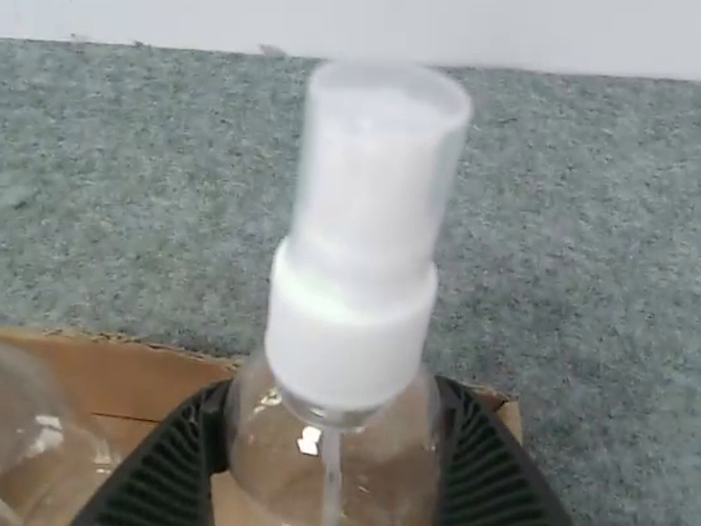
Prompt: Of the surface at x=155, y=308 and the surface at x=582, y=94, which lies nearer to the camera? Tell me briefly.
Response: The surface at x=155, y=308 is closest.

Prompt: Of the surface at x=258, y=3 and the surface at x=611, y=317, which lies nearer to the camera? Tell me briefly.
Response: The surface at x=611, y=317 is closest.

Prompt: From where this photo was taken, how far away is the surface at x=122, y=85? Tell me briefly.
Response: Its depth is about 35.7 cm.

